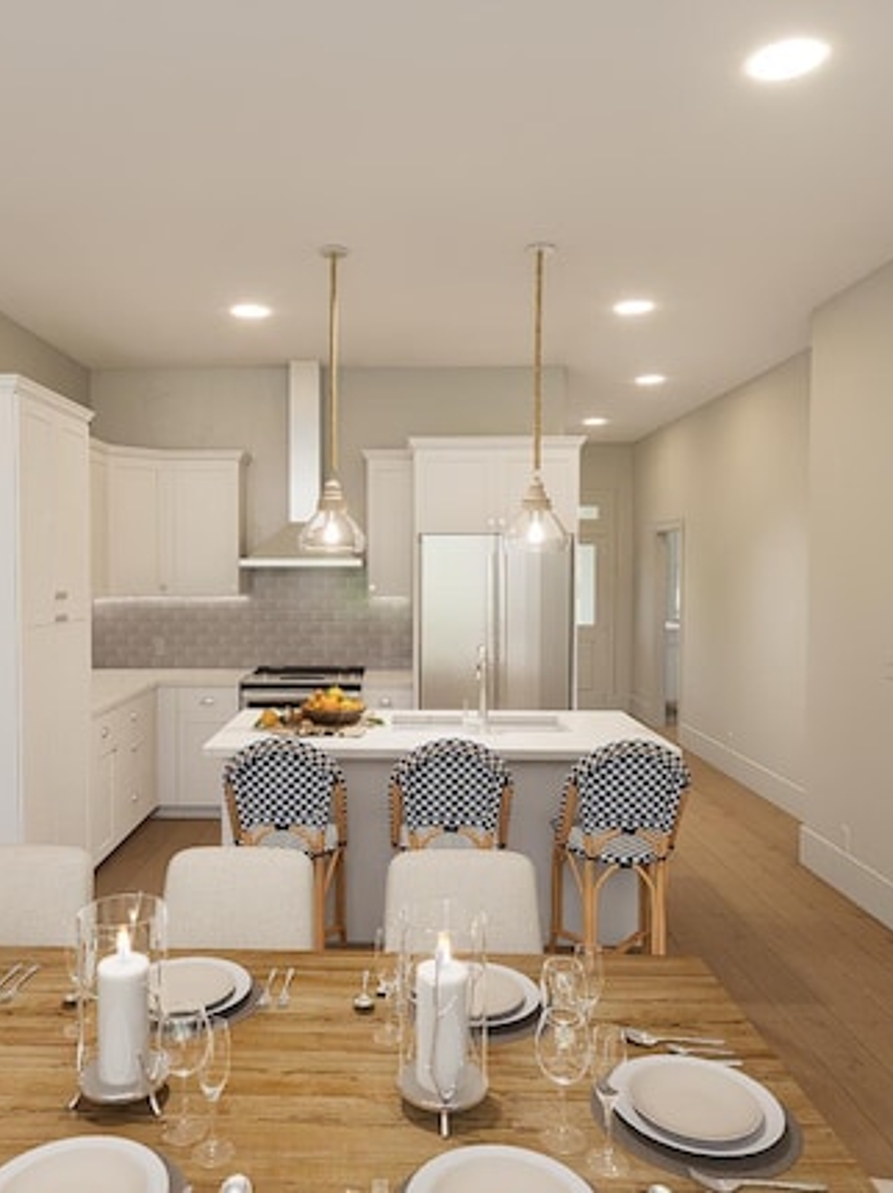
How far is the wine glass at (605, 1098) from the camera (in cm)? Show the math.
Endpoints: (606, 1024), (606, 1179)
Physical size ~ 22.6 cm
Size in pixels = 1179 - 1024 = 155 px
Focal length ~ 990 px
Distance from the camera = focal length * physical size / size in pixels = 990 * 22.6 / 155 = 144.3 cm
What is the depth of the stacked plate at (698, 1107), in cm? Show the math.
Endpoints: (609, 1085), (787, 1120)
Physical size ~ 26.3 cm
Size in pixels = sqrt((787 - 609)**2 + (1120 - 1085)**2) = 181 px
Distance from the camera = focal length * physical size / size in pixels = 990 * 26.3 / 181 = 143.9 cm
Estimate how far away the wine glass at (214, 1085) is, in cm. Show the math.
Endpoints: (215, 1019), (214, 1168)
Physical size ~ 20.8 cm
Size in pixels = sqrt((215 - 214)**2 + (1168 - 1019)**2) = 149 px
Distance from the camera = focal length * physical size / size in pixels = 990 * 20.8 / 149 = 138.2 cm
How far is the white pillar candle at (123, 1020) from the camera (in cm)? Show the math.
Endpoints: (123, 930), (121, 1090)
Physical size ~ 23.6 cm
Size in pixels = sqrt((123 - 121)**2 + (1090 - 930)**2) = 160 px
Distance from the camera = focal length * physical size / size in pixels = 990 * 23.6 / 160 = 146.0 cm
